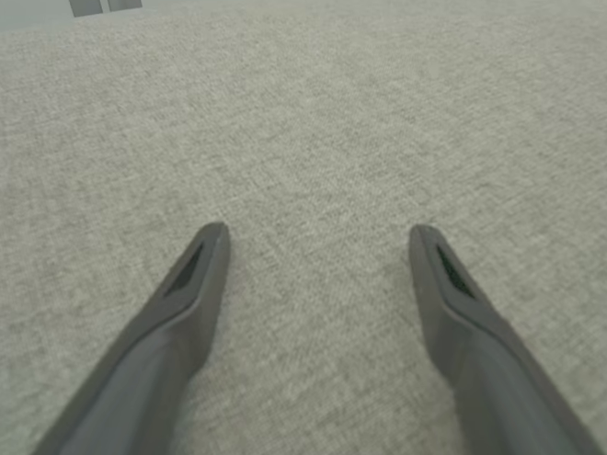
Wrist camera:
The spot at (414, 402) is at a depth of 3.2 in.
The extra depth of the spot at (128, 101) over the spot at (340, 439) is 2.9 in.
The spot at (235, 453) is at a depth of 2.9 in.
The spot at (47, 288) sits 3.7 in from the camera.
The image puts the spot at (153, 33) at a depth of 8.0 in.
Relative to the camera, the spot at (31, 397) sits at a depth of 3.1 in.
